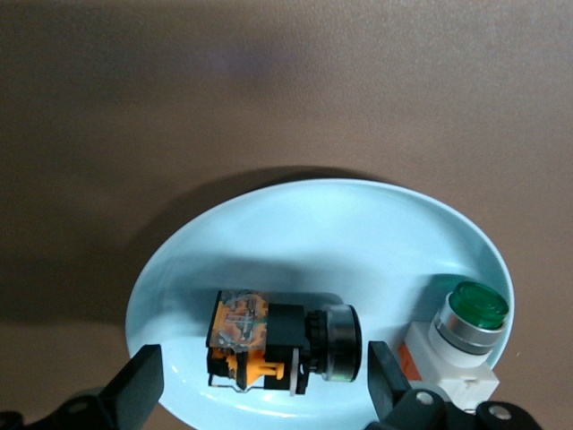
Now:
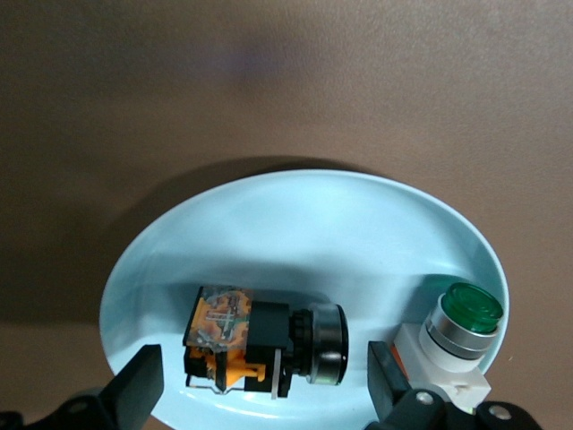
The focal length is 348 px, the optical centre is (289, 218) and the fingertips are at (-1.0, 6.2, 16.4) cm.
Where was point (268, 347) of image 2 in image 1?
[287, 347]
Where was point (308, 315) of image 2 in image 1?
[322, 316]
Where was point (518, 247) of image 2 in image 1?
[522, 246]
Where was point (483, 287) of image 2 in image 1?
[489, 285]
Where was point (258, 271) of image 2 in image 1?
[272, 274]
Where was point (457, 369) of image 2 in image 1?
[467, 364]
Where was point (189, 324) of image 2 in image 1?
[211, 327]
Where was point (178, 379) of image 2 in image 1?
[201, 379]
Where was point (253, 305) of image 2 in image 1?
[270, 307]
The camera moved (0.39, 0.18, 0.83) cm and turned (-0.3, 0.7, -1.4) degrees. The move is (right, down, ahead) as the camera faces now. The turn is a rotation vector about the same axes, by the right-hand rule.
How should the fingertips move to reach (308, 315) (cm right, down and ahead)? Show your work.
In image 1: (322, 316)
Lens distortion: small
Without the rotation = (322, 316) rotated by (0.3, -0.7, 1.4) degrees = (315, 315)
Disparity in x = 315 - 308 = 7 px, too small to triangulate
Estimated depth ~ 15.2 cm
Right of the camera = (x - centre x) * depth / focal length = (308 - 289) * 15.2 / 348 = 0.8 cm
Down from the camera = (y - centre y) * depth / focal length = (315 - 218) * 15.2 / 348 = 4.2 cm
Offset = (right, down, depth) - fingertips = (0.8, 4.2, 15.2) - (-1.0, 6.2, 16.4) = (1.8, -2.0, -1.2) cm
If I closed now, would that point be between the fingertips? no
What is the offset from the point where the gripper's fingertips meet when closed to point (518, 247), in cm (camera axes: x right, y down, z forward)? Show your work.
In image 1: (522, 246)
Lens distortion: small
Without the rotation = (522, 246) rotated by (0.3, -0.7, 1.4) degrees = (515, 250)
Disparity in x = 515 - 518 = -3 px, too small to triangulate
Estimated depth ~ 16.0 cm
Right of the camera ~ 10.7 cm
Down from the camera ~ 1.3 cm
Offset = (right, down, depth) - fingertips = (10.7, 1.3, 16.0) - (-1.0, 6.2, 16.4) = (11.7, -4.9, -0.4) cm
If I closed now, would that point be between the fingertips? no
